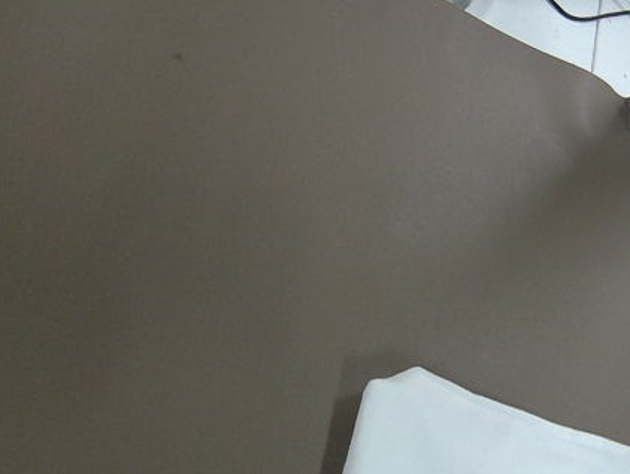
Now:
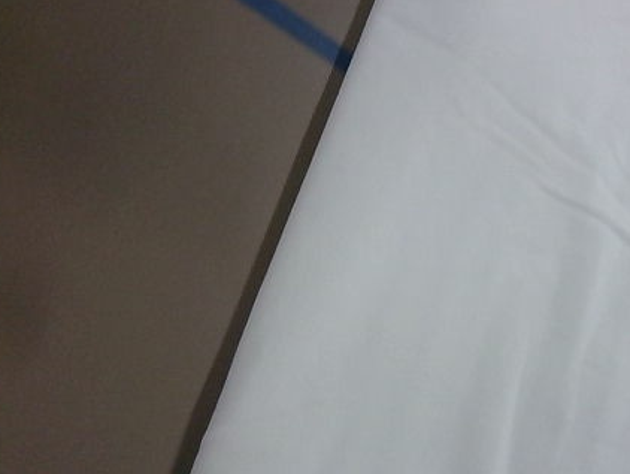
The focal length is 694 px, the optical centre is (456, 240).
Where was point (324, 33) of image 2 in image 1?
out of view
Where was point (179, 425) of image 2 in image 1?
out of view
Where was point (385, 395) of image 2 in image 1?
out of view
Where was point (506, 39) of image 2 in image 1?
out of view
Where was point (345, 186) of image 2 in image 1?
out of view
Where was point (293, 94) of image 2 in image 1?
out of view
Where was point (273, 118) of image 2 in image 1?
out of view
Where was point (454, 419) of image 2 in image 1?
out of view
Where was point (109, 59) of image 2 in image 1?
out of view
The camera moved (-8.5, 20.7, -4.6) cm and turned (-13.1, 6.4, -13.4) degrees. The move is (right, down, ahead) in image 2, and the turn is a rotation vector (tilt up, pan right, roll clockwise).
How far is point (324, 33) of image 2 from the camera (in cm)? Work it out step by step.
Same point in image 1: out of view, so can't triangulate
Depth ≈ 27.2 cm
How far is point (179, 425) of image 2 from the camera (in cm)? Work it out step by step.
Same point in image 1: out of view, so can't triangulate
Depth ≈ 22.9 cm
